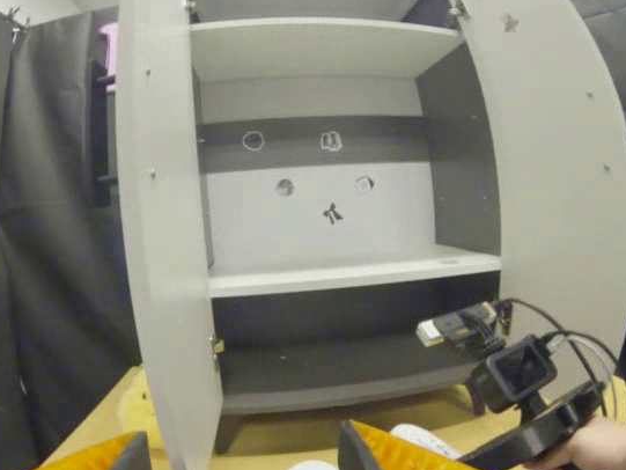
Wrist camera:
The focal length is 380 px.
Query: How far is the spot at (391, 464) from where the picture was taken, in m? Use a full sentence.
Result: The z-distance from the camera to the spot at (391, 464) is 0.110 m.
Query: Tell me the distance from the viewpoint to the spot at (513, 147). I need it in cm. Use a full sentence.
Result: Measured from the camera, the spot at (513, 147) is 52.5 cm away.
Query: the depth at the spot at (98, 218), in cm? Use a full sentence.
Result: In this image, the depth of the spot at (98, 218) is roughly 91.6 cm.
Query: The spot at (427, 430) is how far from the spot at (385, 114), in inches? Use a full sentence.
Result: Between the spot at (385, 114) and the spot at (427, 430), the distance is 30.0 in.
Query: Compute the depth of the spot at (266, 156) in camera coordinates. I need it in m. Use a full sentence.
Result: In camera coordinates, the spot at (266, 156) has a depth of 0.791 m.
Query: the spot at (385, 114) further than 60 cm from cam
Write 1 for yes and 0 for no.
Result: 1
